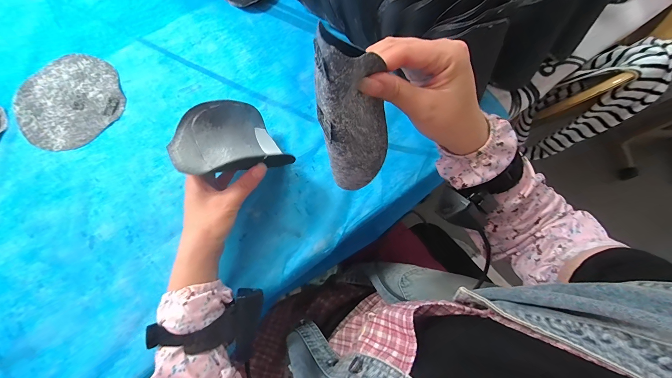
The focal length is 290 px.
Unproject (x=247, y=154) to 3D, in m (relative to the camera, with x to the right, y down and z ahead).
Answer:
(-0.106, -0.041, 0.345)

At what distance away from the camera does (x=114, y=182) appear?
385 millimetres

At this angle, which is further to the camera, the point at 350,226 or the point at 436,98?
the point at 350,226

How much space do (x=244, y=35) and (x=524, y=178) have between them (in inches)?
17.10

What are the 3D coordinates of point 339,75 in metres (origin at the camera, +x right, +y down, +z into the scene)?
(0.002, -0.064, 0.161)

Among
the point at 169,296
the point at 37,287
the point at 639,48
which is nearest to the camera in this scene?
the point at 169,296

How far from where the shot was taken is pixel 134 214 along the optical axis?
1.227 feet

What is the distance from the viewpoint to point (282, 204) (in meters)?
0.382

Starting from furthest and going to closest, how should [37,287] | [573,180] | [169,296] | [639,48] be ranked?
[573,180] → [639,48] → [37,287] → [169,296]

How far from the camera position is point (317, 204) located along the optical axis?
38.6 centimetres

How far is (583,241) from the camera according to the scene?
284mm

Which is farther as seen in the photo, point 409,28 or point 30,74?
point 30,74

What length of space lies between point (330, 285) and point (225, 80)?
428 millimetres

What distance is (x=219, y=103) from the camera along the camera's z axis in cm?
32.9

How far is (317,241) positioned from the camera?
36.7cm

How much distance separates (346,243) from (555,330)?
0.314m

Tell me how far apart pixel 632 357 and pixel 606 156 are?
1.275m

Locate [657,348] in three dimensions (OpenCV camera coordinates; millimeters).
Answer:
(185, 91, 165)

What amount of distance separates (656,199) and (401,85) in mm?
1583

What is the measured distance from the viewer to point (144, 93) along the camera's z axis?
0.418 m

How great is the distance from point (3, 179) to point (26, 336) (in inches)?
8.19

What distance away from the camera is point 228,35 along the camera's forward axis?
1.471 feet

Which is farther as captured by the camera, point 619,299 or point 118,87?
point 118,87
